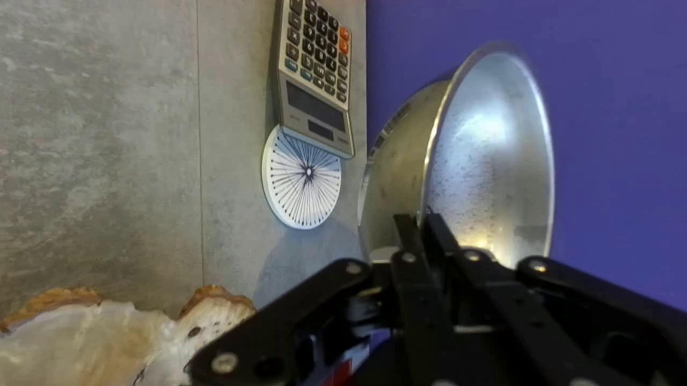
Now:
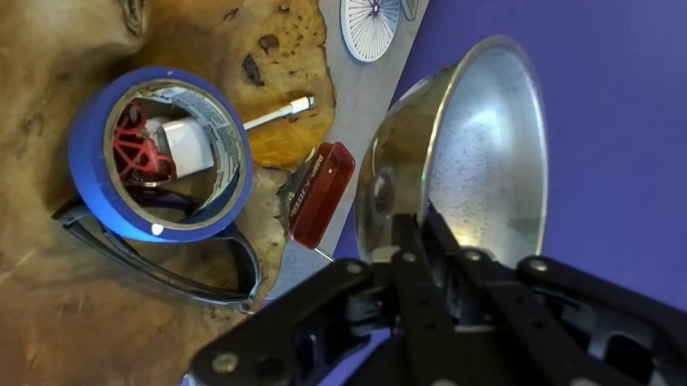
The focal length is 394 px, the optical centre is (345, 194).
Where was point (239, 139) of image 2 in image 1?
out of view
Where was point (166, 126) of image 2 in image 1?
out of view
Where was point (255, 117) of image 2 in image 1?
out of view
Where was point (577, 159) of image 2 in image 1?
[591, 229]
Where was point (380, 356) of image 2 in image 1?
on the gripper
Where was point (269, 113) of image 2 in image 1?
out of view
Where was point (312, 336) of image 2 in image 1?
on the gripper
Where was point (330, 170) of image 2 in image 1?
hidden
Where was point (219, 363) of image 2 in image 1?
on the gripper
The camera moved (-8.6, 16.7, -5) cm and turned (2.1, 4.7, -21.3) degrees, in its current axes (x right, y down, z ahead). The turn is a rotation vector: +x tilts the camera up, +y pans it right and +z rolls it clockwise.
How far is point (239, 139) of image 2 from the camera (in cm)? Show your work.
Same point in image 1: out of view, so can't triangulate
Depth by eye ≈ 25.7 cm
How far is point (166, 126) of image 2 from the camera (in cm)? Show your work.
Same point in image 1: out of view, so can't triangulate
Depth by eye ≈ 24.7 cm
